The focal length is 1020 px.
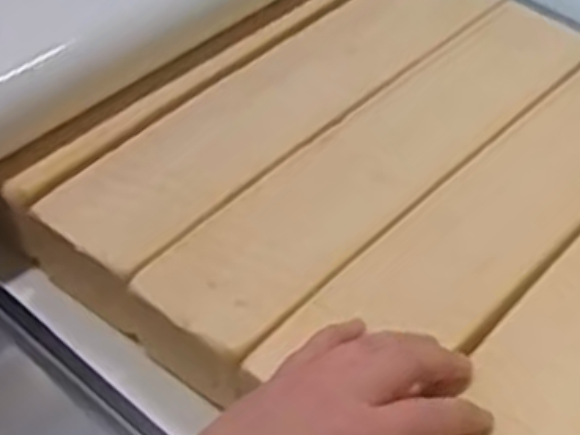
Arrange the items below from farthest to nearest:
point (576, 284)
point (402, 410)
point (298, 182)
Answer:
point (298, 182) > point (576, 284) > point (402, 410)

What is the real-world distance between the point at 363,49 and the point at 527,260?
19.4cm

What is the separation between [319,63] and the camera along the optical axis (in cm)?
64.1

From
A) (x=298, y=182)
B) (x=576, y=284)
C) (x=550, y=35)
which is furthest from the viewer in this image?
(x=550, y=35)

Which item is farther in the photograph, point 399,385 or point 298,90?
point 298,90

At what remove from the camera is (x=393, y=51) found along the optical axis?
2.132 ft

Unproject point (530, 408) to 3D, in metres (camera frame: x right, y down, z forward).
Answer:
(0.111, 0.089, 0.464)

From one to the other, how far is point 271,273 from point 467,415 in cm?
13.2

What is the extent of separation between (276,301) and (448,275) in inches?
3.50

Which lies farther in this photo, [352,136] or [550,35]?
[550,35]

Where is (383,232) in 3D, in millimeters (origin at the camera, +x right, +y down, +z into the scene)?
(50, 8, 545)

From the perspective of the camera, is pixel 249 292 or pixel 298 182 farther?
pixel 298 182

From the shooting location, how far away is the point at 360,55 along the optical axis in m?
0.645

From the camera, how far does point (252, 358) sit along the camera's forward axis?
1.604 ft

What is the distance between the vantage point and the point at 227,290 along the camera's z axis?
0.519 metres

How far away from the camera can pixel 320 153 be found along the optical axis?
1.939 feet

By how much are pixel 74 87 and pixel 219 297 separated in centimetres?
16.5

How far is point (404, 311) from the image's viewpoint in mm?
505

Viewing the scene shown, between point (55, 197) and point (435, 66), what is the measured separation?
247 millimetres

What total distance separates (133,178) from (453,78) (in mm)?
209

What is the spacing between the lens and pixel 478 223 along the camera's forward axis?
546 mm

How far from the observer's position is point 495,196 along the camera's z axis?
56.3 cm

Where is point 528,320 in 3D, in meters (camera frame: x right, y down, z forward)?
(0.119, 0.052, 0.502)
